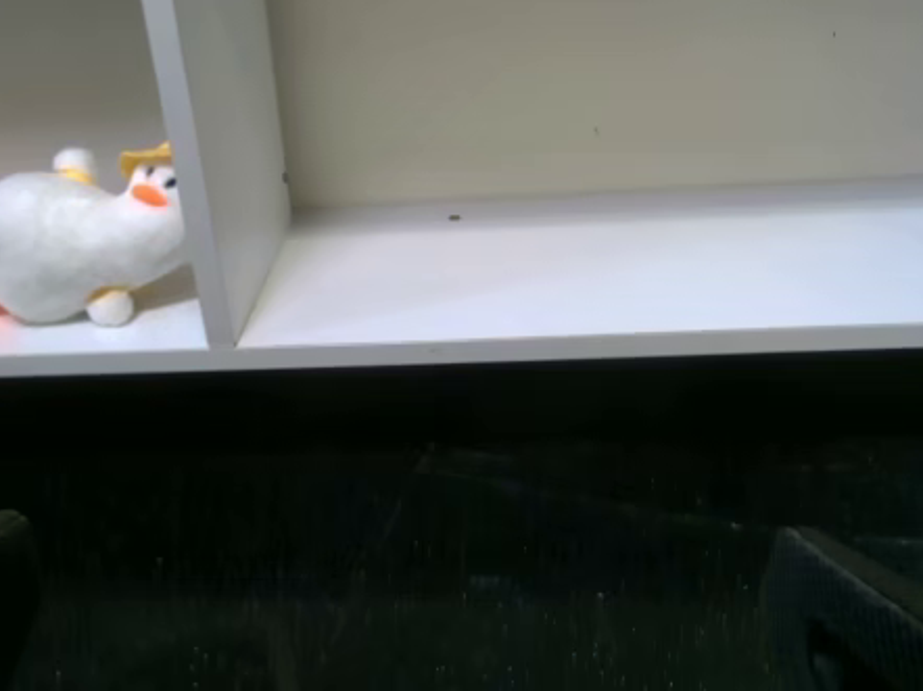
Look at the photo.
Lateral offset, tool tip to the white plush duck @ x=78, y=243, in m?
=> left: 0.143 m
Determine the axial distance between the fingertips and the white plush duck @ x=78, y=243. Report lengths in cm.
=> 23.3 cm
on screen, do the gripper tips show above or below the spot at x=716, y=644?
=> above
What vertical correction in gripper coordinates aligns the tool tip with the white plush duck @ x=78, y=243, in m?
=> down: 0.049 m
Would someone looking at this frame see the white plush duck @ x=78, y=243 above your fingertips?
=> yes
